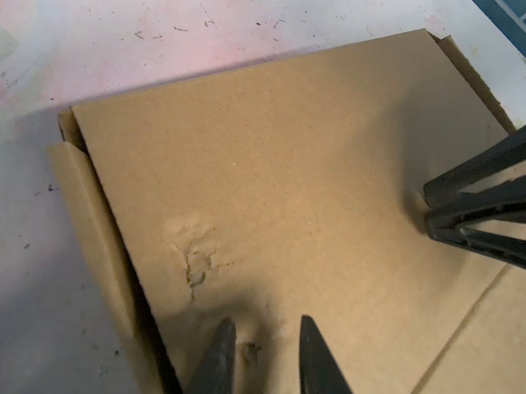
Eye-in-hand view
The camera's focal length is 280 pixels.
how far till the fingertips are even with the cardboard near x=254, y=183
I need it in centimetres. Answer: 5 centimetres
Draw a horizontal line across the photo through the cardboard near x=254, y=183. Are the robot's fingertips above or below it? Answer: Below
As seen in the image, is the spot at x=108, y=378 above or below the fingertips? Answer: Below
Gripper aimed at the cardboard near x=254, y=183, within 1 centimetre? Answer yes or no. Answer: No
